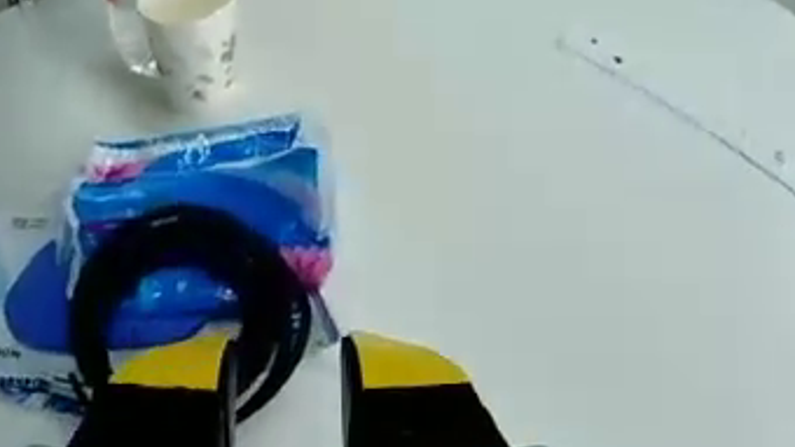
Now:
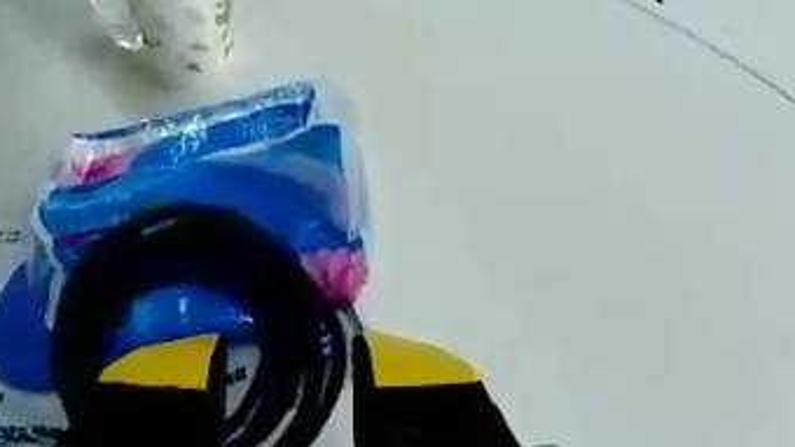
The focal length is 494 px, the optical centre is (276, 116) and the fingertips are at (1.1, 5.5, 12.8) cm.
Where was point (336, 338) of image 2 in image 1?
[305, 315]
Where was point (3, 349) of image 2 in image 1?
[24, 314]
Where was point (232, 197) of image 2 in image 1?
[227, 202]
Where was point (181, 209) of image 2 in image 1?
[183, 208]
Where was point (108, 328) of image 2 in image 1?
[117, 302]
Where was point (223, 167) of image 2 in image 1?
[220, 177]
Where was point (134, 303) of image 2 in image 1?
[141, 281]
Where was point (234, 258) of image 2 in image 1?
[226, 250]
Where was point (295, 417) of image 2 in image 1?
[267, 378]
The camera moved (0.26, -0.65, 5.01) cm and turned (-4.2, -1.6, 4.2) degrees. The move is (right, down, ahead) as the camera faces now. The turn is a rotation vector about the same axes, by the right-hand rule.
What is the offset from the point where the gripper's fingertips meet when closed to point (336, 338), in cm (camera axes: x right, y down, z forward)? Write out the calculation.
Same point in image 1: (305, 315)
Lens distortion: large, but it mostly cancels out here
Without the rotation = (305, 315) rotated by (4.2, 1.6, -4.2) degrees = (331, 271)
Shift in y = 271 - 338 = -67 px
Pixels from centre = 271 - 116 = 155 px
Depth = (focal length * move down - pixels from centre * move ahead) / shift = (494 * (-0.65) - 155 * 5.01) / (-67) = (-321.1 - 776.55) / (-67) = -1097.65 / (-67) = 16.4 cm
Right of the camera ~ 2.2 cm
Down from the camera ~ 8.0 cm
From the fingertips = (right, down, depth) - fingertips = (2.2, 8.0, 16.4) - (1.1, 5.5, 12.8) = (1.1, 2.5, 3.6) cm
Would closing now pinch that exact spot? no
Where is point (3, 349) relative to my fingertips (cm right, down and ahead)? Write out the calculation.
Same point in image 1: (24, 314)
Lens distortion: too large to triangulate
Depth ~ 17.3 cm
Right of the camera ~ -11.8 cm
Down from the camera ~ 10.1 cm
From the fingertips = (right, down, depth) - fingertips = (-11.8, 10.1, 17.3) - (1.1, 5.5, 12.8) = (-12.9, 4.6, 4.5) cm
Would closing now pinch that exact spot? no
